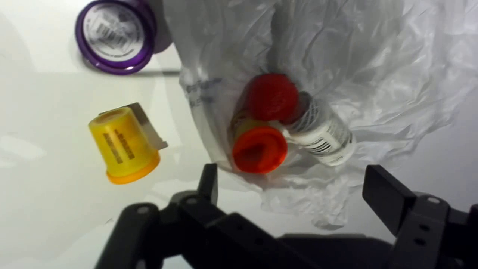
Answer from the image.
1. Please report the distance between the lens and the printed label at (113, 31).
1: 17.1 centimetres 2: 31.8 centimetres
1
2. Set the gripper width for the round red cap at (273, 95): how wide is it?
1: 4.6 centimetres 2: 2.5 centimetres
1
